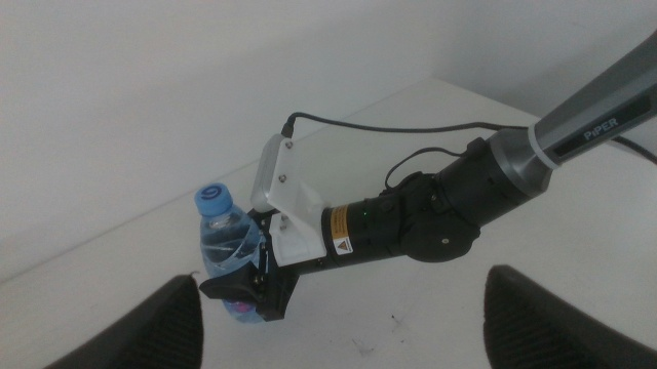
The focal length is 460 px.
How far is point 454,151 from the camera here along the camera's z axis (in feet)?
2.370

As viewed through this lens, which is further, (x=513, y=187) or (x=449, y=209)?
(x=449, y=209)

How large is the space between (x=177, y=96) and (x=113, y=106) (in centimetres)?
8.1

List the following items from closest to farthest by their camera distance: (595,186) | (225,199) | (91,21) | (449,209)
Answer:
(449,209), (225,199), (91,21), (595,186)

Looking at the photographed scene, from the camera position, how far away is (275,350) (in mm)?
480

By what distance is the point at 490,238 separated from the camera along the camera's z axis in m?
0.574

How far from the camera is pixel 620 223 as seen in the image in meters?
0.573

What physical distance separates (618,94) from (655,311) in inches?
12.25

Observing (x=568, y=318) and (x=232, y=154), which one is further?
(x=232, y=154)

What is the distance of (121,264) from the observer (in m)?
0.600

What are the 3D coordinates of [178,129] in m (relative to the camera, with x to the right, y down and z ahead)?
(-0.211, -0.078, 0.651)

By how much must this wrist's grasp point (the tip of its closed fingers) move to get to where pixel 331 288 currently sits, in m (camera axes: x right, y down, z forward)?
(-0.002, 0.088, 0.416)

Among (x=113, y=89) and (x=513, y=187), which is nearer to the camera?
(x=513, y=187)

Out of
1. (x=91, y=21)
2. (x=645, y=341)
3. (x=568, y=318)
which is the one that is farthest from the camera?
(x=91, y=21)

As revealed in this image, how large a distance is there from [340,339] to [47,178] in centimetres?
40.3

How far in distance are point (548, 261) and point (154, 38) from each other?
0.539 m

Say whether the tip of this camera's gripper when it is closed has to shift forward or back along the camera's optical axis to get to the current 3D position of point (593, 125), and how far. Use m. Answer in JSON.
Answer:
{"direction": "forward", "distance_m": 0.177}

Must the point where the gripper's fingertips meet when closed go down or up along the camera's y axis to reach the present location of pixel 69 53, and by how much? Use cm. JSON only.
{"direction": "up", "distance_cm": 17.8}

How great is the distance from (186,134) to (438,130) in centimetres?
39.8

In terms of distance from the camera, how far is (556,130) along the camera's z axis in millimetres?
313

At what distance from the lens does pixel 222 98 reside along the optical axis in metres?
0.672

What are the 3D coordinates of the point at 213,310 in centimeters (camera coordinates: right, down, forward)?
(-13.2, 14.2, 52.8)

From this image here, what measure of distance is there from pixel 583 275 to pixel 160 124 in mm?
553

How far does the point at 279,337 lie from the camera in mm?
490

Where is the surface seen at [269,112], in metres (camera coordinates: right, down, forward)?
(-0.095, -0.116, 0.736)

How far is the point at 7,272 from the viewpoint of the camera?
59.3cm

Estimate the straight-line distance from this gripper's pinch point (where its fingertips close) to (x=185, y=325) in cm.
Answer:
3.9
